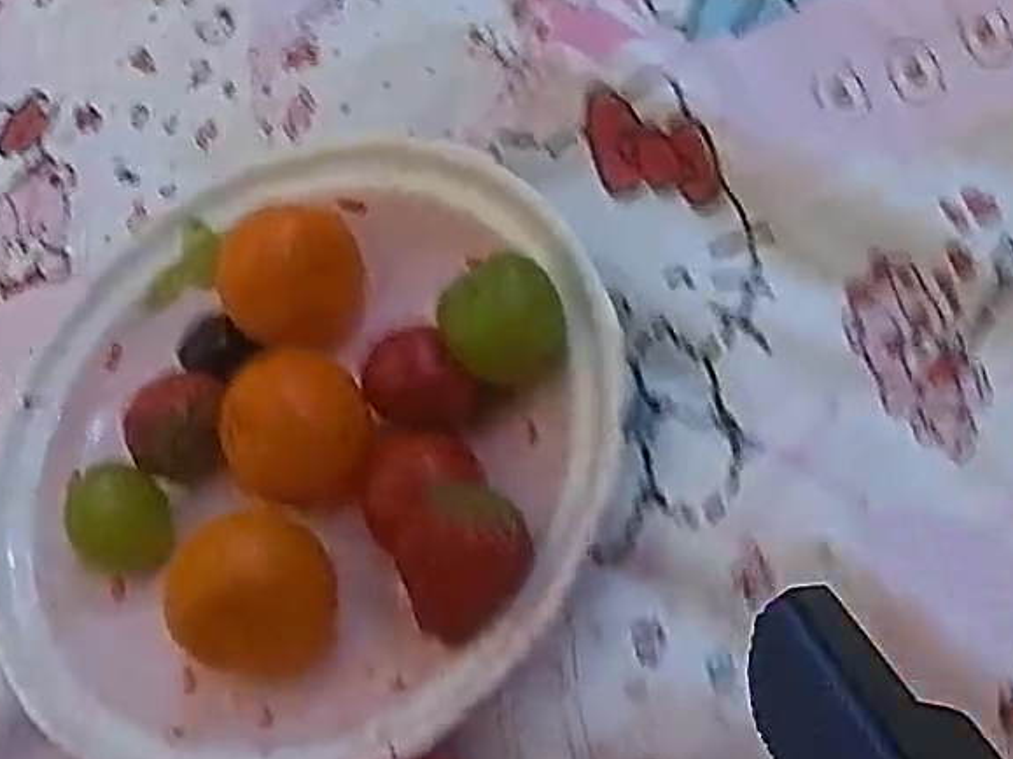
<question>Which vertical edge of the picture, left or right, is nearest to the plate at (88,654)? Return JSON.</question>
<answer>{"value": "left"}</answer>
<question>If someone wrote a minus sign in front of their answer for the length of the strawberry at (466,544) minus the length of the plate at (88,654), did they err? Return JSON.</question>
<answer>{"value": "no"}</answer>
<question>Between saying the plate at (88,654) is on the photo's right and saying it is on the photo's left, which is accurate, the second or the first? Return JSON.</question>
<answer>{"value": "the second"}</answer>
<question>If held right in front of the wrist camera, which would block more of the view, the strawberry at (466,544) or the plate at (88,654)? Return JSON.</question>
<answer>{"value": "the plate"}</answer>
